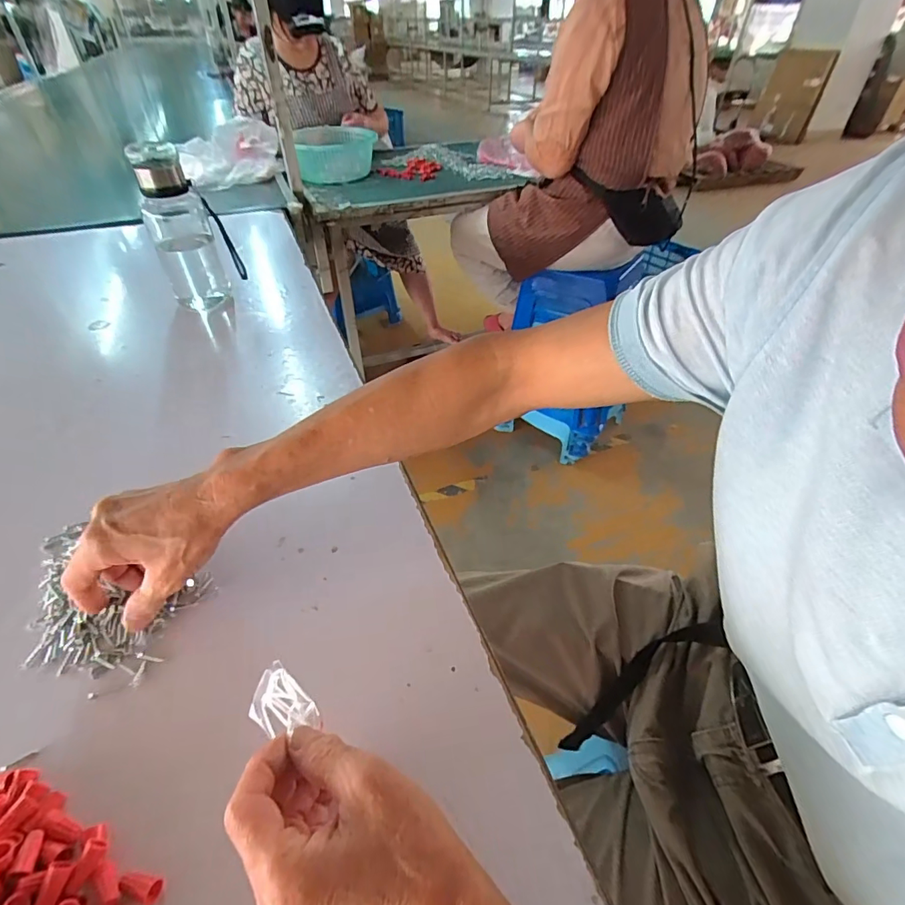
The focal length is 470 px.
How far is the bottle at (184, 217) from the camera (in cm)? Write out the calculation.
Edges: (142, 142), (214, 308)
True size ≈ 28.1 cm
Apparent size = √((214 − 142)² + (308 − 142)²) = 181 px
Distance = focal length × true size / apparent size = 470 × 28.1 / 181 = 73.0 cm
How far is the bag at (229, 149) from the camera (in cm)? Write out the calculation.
Edges: (180, 162), (279, 142)
True size ≈ 27.5 cm
Apparent size = √((279 − 180)² + (162 − 142)²) = 101 px
Distance = focal length × true size / apparent size = 470 × 27.5 / 101 = 128.0 cm
